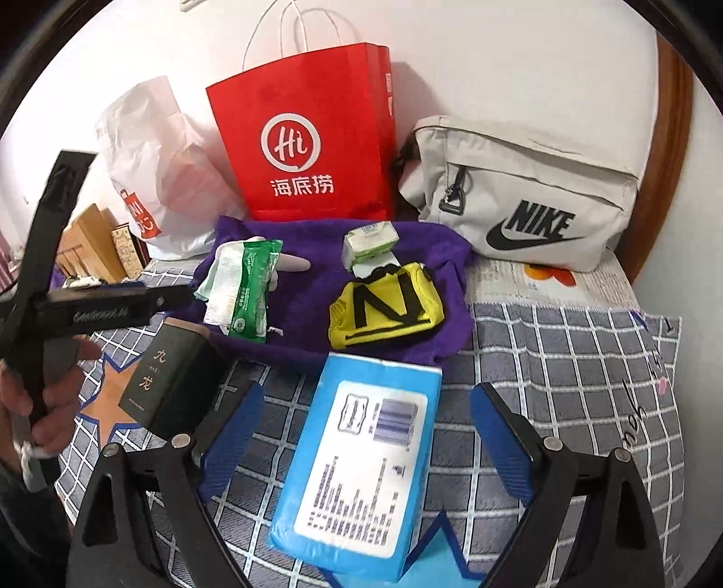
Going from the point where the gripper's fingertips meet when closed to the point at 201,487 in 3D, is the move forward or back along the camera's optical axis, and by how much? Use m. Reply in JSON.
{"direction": "back", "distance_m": 0.072}

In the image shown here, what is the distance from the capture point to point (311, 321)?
1.000 feet

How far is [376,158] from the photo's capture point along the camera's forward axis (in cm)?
30.6

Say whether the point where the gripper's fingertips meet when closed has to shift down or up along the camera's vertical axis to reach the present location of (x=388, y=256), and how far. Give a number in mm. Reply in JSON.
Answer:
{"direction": "up", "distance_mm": 94}

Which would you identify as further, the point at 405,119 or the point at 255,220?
the point at 255,220

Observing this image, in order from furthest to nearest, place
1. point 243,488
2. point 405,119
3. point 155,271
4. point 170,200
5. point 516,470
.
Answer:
point 155,271 > point 405,119 > point 170,200 > point 243,488 > point 516,470

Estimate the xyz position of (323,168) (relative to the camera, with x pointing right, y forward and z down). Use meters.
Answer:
(-0.056, 0.325, -0.180)

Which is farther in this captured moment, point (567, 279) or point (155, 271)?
point (155, 271)

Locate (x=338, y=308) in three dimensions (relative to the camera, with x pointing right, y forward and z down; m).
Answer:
(-0.027, 0.263, 0.001)

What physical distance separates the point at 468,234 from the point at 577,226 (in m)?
0.152

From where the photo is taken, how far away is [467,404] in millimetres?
230

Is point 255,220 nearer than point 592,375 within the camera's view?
No

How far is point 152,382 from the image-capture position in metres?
0.200

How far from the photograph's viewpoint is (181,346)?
8.96 inches

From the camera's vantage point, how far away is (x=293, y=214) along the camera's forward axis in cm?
39.3

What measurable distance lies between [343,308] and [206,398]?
0.568 ft

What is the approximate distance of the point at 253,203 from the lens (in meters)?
0.394

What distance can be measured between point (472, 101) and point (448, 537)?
0.519 m

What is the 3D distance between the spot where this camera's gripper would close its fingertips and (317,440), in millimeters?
75

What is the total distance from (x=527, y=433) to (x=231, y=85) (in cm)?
43.3

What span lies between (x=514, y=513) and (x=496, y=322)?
0.641 ft

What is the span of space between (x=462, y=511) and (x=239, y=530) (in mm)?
190

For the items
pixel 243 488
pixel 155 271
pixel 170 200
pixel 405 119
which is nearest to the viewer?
pixel 243 488

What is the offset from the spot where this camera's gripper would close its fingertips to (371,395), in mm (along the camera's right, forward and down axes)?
(2, 58, 25)

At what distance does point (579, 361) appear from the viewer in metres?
0.237

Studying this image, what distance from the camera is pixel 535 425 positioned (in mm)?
198

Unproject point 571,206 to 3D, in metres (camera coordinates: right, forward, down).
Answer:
(0.253, 0.260, -0.125)
